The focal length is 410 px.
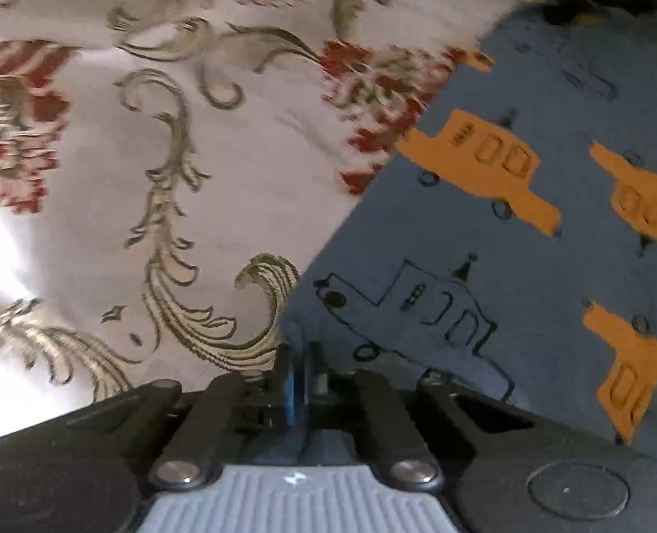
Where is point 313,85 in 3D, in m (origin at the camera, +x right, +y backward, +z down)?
(-0.006, -0.189, -0.092)

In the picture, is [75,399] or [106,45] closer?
[75,399]

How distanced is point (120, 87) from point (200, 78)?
0.045 meters

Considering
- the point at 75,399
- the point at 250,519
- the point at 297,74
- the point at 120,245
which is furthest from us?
the point at 297,74

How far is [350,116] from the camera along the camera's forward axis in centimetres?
17.8

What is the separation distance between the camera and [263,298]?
0.147 metres

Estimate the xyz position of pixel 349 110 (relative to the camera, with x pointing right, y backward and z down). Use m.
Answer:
(0.011, -0.180, -0.073)

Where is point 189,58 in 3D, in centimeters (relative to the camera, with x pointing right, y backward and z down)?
(-7.4, -18.8, -11.4)

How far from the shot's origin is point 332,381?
0.347ft

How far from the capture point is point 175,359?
13.8 cm

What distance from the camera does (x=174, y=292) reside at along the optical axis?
15.0 cm

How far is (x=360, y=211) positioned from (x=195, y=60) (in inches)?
5.00

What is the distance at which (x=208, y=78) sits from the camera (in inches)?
7.41

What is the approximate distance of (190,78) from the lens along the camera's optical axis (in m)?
0.187

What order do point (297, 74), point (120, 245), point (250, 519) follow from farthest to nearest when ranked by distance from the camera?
1. point (297, 74)
2. point (120, 245)
3. point (250, 519)

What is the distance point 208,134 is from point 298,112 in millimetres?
45

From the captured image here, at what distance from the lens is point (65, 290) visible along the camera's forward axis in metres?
0.150

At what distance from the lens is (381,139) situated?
17.0 centimetres

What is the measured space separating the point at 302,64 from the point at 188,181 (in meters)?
0.090

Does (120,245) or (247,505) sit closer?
(247,505)

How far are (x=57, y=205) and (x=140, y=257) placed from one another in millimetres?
59

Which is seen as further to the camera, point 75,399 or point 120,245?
point 120,245

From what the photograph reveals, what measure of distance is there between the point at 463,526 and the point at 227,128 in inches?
7.18
